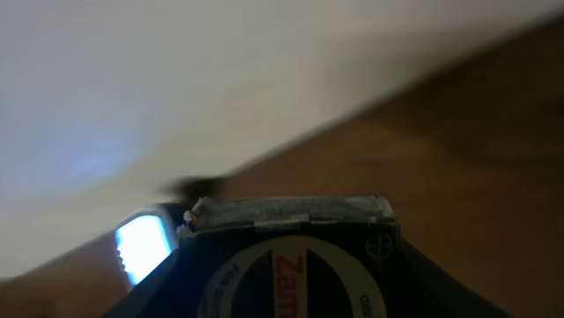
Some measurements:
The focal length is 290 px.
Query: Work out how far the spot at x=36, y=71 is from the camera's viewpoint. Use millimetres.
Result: 177 millimetres or so.
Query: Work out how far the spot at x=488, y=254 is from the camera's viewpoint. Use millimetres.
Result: 217 millimetres or so.
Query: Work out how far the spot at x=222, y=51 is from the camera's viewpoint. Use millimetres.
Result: 188 millimetres or so.
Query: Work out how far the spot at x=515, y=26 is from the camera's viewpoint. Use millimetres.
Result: 232 millimetres or so.
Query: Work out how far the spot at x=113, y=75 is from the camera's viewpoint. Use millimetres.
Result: 190 millimetres or so.
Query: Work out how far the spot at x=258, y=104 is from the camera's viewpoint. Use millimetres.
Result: 251 millimetres or so.
